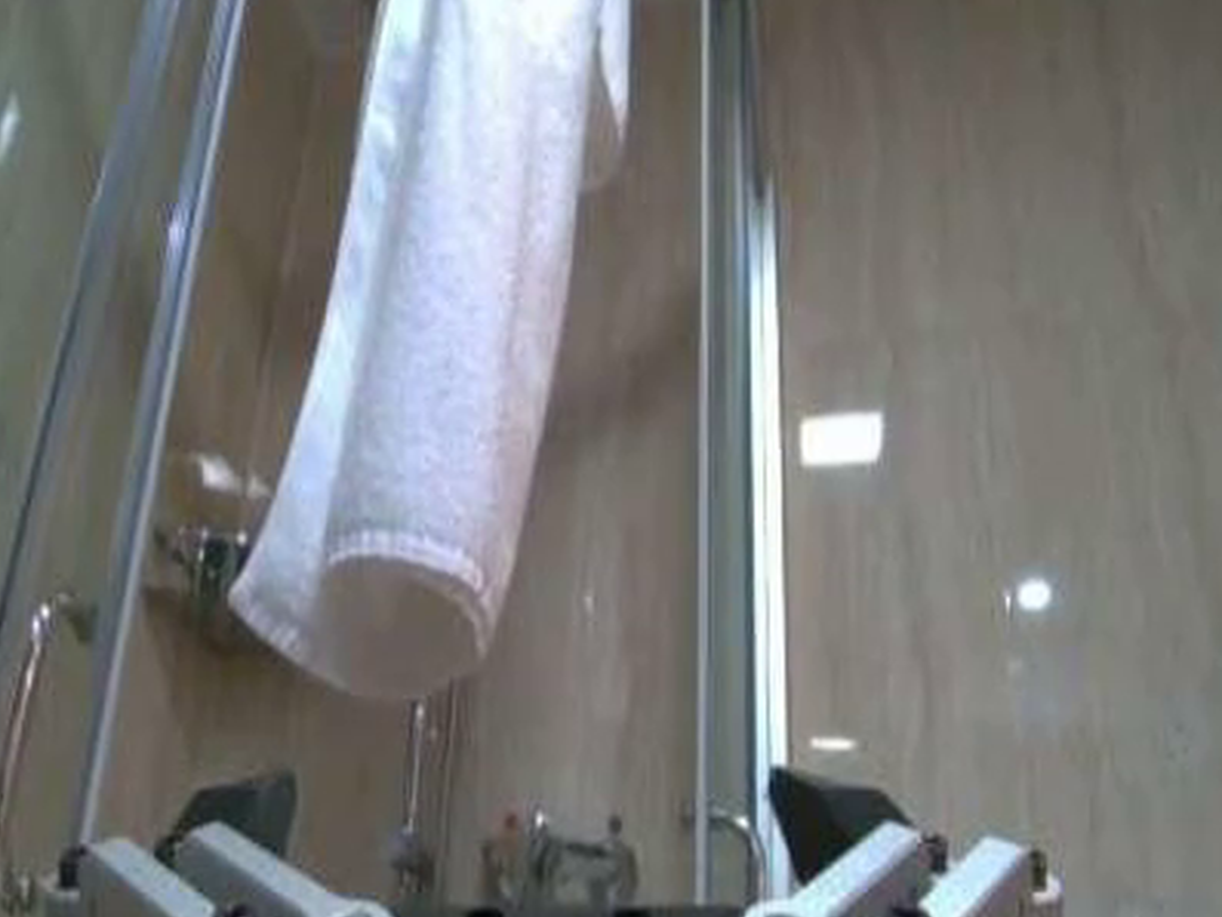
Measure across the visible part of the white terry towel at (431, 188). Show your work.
Actual span ≈ 16.3 cm
Edges: (354, 170), (572, 222)
Span in pixels = √((572 − 354)² + (222 − 170)²) = 224 px
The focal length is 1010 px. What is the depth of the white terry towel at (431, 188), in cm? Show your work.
Depth = focal length × actual span / span in pixels = 1010 × 16.3 / 224 = 73.5 cm
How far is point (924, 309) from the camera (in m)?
1.497
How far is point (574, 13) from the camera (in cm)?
76.9
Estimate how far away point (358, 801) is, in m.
1.410
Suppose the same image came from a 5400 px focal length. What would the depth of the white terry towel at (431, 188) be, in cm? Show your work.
Depth = focal length × actual span / span in pixels = 5400 × 16.3 / 224 = 392.9 cm
